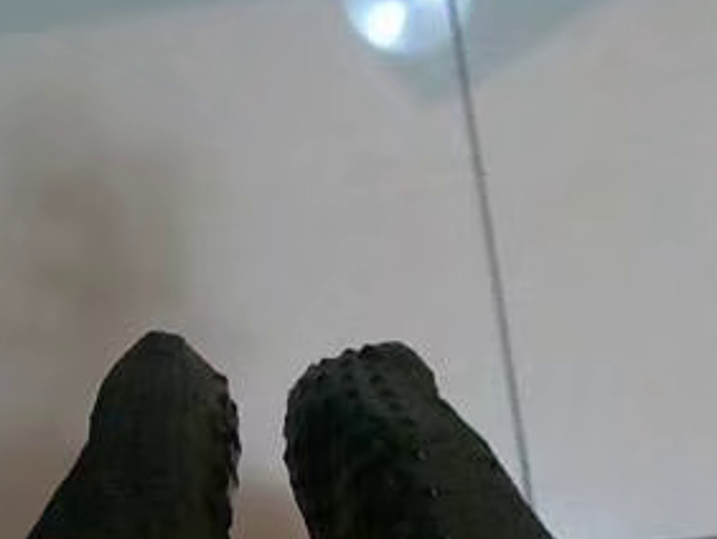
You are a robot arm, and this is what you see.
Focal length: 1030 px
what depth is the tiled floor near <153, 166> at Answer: 66.0 cm
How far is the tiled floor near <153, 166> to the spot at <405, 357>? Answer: 58.4 cm
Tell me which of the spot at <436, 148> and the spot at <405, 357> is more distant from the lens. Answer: the spot at <436, 148>
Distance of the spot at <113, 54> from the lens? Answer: 67.8 cm
